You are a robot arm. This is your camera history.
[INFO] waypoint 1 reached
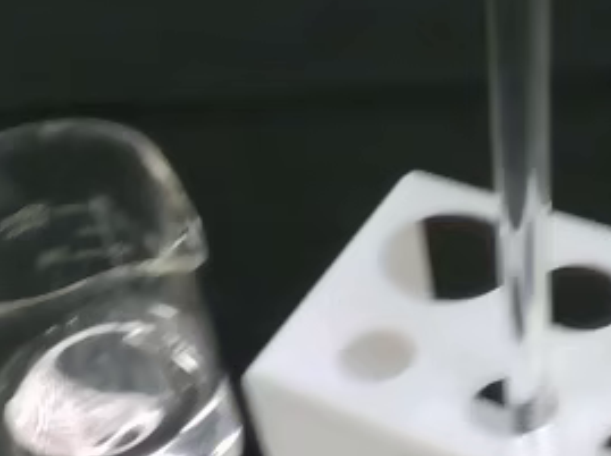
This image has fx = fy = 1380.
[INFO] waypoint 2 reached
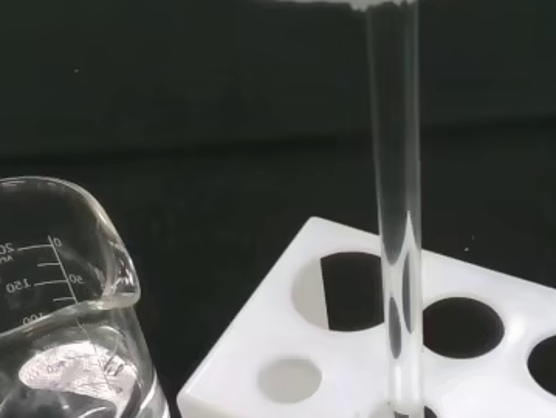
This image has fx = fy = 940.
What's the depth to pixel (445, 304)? 25.0 cm.
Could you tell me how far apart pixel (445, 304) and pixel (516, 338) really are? 2.2 cm.
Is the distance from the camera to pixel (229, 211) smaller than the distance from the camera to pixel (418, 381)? No.
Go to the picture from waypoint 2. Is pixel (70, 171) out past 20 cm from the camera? Yes.
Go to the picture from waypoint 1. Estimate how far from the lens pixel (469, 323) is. 29.2 cm.
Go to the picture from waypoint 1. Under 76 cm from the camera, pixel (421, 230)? Yes.
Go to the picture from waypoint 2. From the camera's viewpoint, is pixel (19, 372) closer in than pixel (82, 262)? Yes.
